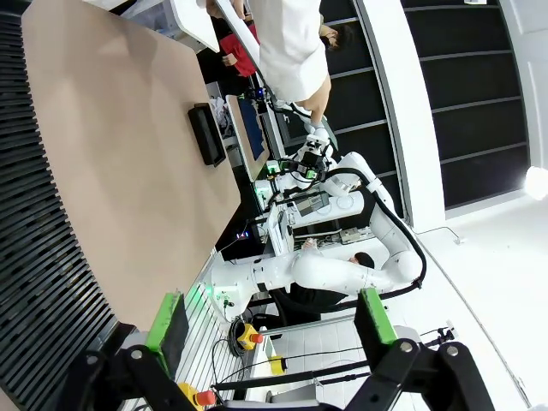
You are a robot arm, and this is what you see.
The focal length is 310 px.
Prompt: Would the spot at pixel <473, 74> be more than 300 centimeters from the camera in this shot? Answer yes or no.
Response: yes

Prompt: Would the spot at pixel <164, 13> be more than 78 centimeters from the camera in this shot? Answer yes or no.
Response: yes

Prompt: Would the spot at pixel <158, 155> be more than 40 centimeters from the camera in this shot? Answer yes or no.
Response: yes

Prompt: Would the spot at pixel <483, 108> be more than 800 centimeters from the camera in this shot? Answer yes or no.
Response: no

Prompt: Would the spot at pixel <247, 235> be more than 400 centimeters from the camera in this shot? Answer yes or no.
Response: no

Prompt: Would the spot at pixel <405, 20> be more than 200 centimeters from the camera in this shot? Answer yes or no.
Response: yes

